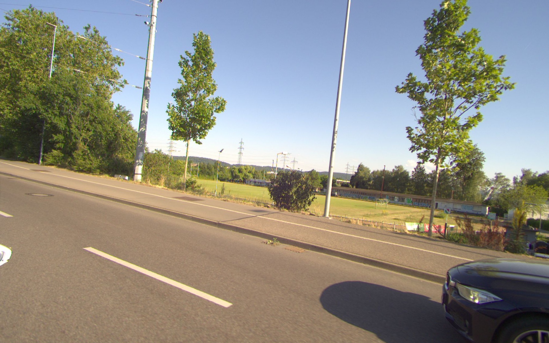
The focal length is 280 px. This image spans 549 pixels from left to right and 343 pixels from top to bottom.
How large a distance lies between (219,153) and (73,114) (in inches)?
1385

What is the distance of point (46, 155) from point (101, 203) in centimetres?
2084

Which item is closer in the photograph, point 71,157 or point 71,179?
point 71,179

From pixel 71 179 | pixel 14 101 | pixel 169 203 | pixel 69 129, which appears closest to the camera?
pixel 169 203

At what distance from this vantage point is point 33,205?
25.4 ft

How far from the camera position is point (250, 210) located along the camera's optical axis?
11214mm

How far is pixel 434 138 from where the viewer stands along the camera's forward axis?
9695 millimetres

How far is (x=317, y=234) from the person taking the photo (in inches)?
311

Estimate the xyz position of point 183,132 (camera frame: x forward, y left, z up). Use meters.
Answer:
(16.87, 5.51, 2.68)

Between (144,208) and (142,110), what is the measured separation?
1030 cm

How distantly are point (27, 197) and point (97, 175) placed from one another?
1088cm

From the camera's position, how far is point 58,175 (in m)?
17.0

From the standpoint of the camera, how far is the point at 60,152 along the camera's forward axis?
24044 millimetres

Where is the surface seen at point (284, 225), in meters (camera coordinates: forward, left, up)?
(8.84, -0.28, -1.39)

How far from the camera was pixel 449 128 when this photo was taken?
9487 millimetres

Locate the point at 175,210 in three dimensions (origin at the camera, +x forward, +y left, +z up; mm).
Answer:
(9368, 3344, -995)

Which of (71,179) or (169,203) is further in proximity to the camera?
(71,179)

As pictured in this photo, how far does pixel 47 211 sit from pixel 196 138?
9644 millimetres

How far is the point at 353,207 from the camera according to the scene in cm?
6827

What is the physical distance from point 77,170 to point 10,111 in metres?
17.0

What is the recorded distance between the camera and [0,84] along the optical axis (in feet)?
92.3

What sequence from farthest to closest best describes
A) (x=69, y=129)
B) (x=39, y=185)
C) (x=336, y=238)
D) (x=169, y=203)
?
(x=69, y=129), (x=39, y=185), (x=169, y=203), (x=336, y=238)

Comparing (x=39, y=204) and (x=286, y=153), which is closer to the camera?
(x=39, y=204)
